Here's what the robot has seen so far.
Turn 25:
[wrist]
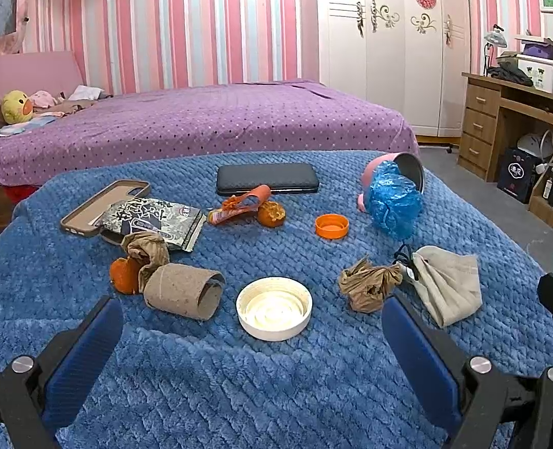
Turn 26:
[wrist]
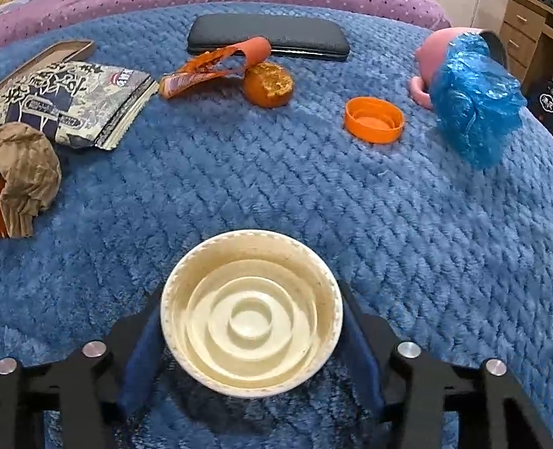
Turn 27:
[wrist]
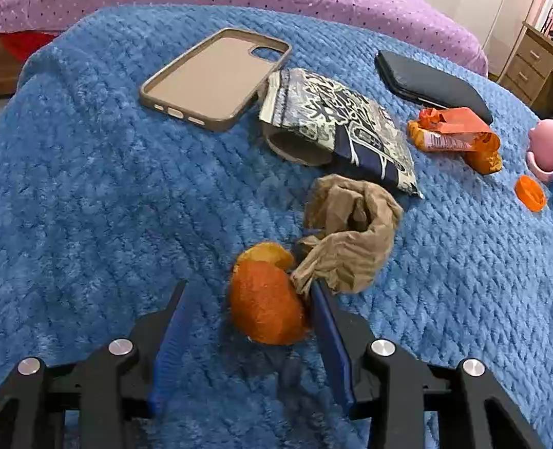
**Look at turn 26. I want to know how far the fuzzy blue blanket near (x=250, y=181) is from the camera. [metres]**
approximately 0.158 m

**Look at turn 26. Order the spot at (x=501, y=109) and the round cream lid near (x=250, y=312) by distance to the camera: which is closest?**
the round cream lid near (x=250, y=312)

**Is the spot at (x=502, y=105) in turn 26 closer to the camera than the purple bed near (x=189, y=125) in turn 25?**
yes

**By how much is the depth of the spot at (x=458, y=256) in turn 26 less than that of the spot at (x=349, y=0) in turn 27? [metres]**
0.611 m

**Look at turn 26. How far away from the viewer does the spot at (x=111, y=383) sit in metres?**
approximately 0.063 m

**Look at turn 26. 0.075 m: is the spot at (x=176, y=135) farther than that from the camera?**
yes

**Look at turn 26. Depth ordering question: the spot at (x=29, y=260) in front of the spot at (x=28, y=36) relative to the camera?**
yes

